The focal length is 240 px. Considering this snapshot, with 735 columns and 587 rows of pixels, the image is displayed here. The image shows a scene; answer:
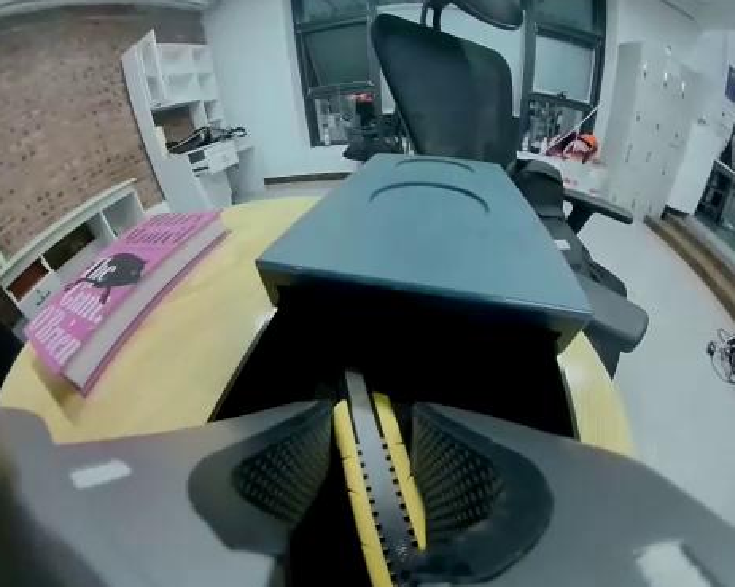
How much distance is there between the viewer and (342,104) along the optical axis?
7.966 ft

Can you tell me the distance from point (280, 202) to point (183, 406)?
30.0 cm

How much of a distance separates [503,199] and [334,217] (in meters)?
0.122

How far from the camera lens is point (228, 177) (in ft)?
8.738

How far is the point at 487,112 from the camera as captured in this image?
474 millimetres

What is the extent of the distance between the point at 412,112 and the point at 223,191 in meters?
2.407

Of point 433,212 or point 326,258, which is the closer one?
point 326,258

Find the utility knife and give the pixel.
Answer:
(374, 495)

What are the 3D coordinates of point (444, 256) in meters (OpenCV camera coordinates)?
(0.035, -0.016, 0.104)

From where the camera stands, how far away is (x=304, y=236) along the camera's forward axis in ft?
0.394

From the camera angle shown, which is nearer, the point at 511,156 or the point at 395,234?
the point at 395,234

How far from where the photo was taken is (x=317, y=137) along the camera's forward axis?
2.757m

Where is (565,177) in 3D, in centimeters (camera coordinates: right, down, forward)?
(204.5, -118.3, 189.6)

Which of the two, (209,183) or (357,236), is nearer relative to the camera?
(357,236)

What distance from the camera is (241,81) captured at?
82.84 inches

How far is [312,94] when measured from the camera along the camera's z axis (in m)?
2.389

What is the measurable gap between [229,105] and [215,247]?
3.467 m

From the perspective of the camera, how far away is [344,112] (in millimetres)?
2489
